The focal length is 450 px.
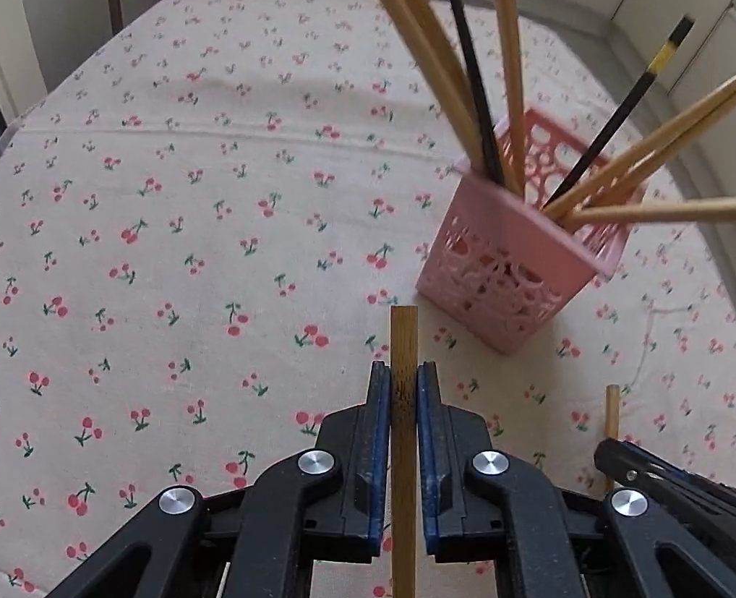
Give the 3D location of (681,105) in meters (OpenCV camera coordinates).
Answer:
(0.727, -0.446, 0.780)

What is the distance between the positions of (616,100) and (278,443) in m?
1.102

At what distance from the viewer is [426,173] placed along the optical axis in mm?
299

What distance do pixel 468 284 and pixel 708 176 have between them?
2.902ft

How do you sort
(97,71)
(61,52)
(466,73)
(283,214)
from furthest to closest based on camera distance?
1. (61,52)
2. (97,71)
3. (283,214)
4. (466,73)

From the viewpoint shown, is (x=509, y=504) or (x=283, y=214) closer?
(x=509, y=504)

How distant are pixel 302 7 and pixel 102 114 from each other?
0.740ft

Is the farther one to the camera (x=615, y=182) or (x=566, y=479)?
(x=566, y=479)

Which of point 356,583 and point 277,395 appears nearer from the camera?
point 356,583

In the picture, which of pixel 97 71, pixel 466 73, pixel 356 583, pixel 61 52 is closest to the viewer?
pixel 466 73

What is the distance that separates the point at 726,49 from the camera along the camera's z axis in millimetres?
599

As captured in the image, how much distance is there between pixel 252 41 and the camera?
0.338 meters

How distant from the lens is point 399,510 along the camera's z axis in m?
0.121

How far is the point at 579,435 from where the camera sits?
0.226 metres

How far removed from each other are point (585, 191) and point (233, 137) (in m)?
0.230

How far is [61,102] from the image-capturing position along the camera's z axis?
0.932 feet

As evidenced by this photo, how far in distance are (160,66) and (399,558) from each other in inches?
15.11

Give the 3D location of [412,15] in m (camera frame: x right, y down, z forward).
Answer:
(0.012, -0.082, 0.111)

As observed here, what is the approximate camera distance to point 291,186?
27.5 centimetres

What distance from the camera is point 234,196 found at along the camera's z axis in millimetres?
265

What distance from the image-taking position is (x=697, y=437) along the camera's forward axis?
0.766ft

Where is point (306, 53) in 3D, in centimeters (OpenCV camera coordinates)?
(-5.6, -20.6, 33.6)

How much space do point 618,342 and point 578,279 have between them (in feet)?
0.411
